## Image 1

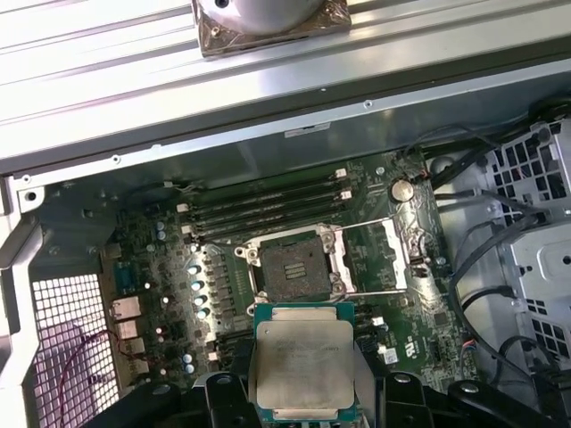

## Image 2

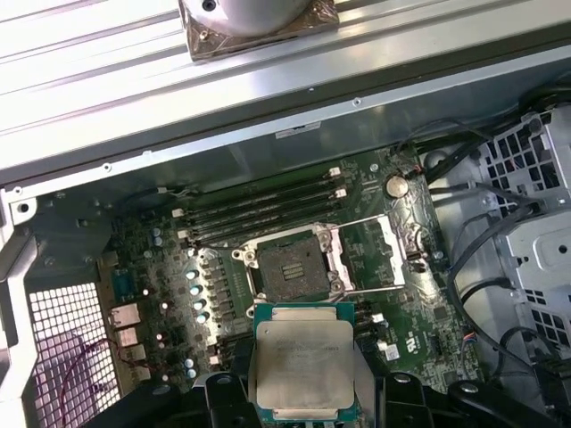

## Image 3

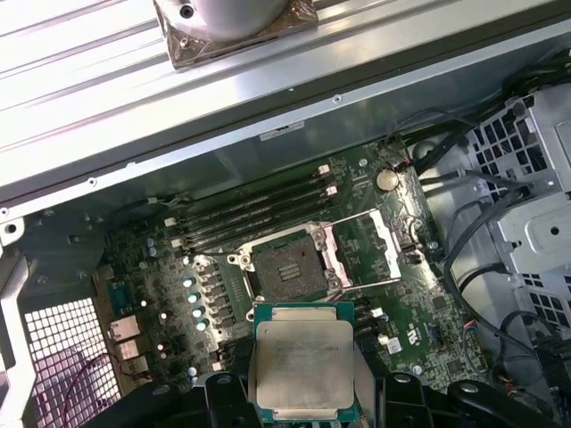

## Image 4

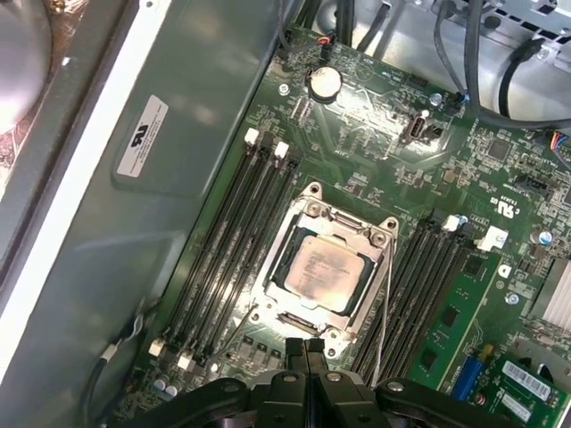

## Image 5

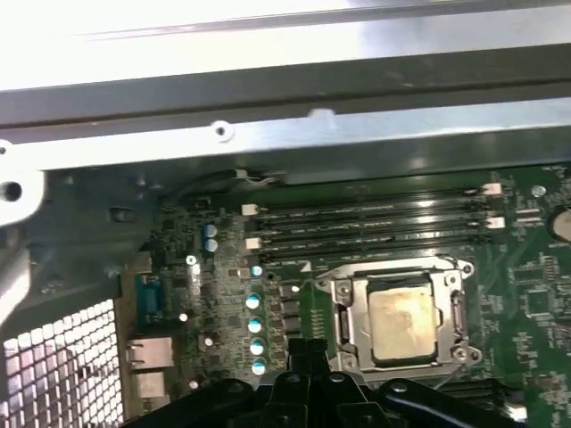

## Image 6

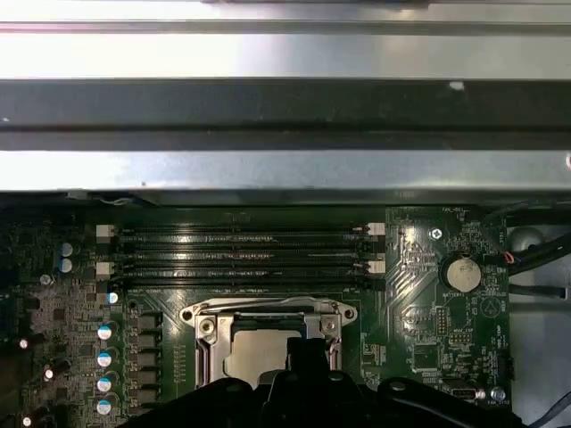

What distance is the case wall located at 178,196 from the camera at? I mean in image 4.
Around 19.3 cm.

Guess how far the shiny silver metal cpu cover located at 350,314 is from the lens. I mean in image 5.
Around 22.1 cm.

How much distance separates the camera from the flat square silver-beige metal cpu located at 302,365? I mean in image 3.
Around 15.5 cm.

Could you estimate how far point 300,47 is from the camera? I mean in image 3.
Around 36.6 cm.

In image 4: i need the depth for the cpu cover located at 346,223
Around 22.9 cm.

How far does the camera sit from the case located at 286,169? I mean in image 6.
Around 6.0 cm.

